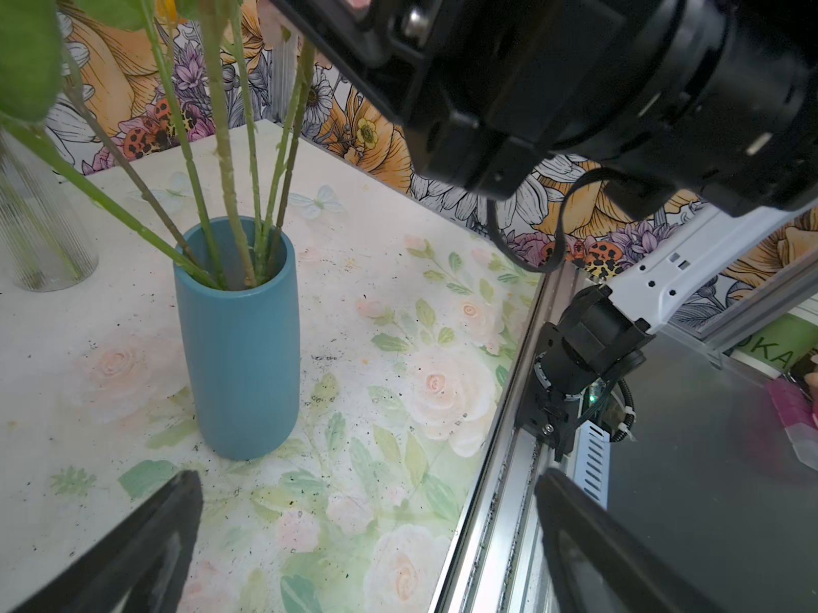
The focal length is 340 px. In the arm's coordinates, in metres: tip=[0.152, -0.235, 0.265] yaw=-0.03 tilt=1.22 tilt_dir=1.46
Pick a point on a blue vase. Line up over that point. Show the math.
Blue vase: pixel (241, 328)
Spot straight below the gripper: (300, 588)
Error right in the image ~ -0.064 m
Error up in the image ~ 0.101 m
Image right, in the arm's axes = (cos(yaw), sin(yaw)) = (cos(-0.03), sin(-0.03)) = (1.000, -0.030)
Image up, in the arm's axes = (-sin(yaw), cos(yaw)) = (0.030, 1.000)
Move = error right * image right + error up * image up = -0.064 * (1.000, -0.030) + 0.101 * (0.030, 1.000) = (-0.061, 0.103) m
New position = tip + move = (0.152, -0.235) + (-0.061, 0.103) = (0.091, -0.132) m
Distance to move = sqrt((-0.061)**2 + 0.103**2) = 0.120 m
Lined up to begin with (within 0.02 m)? 0.120 >= 0.02, so no
